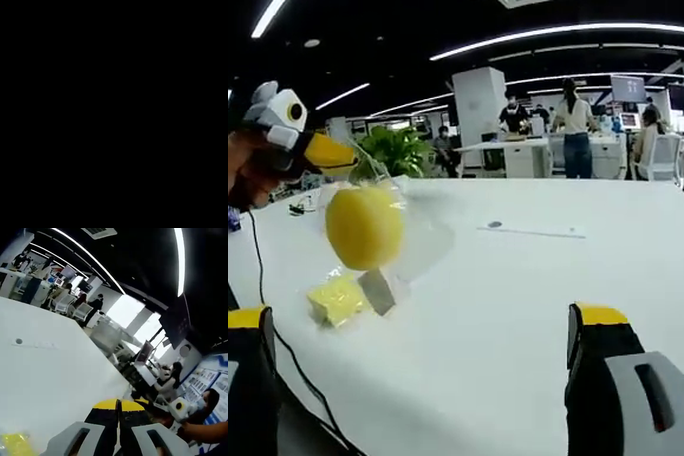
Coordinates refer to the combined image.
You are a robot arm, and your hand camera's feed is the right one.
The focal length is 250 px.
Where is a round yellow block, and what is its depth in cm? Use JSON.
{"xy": [363, 225], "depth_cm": 18.5}
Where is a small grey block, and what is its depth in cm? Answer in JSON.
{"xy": [380, 288], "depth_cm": 20.0}
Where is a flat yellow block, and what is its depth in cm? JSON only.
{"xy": [336, 299], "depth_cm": 36.5}
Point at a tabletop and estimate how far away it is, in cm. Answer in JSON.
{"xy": [537, 311], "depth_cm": 31.5}
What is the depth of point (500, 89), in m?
4.98
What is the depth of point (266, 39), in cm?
234.9
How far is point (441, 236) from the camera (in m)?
0.67
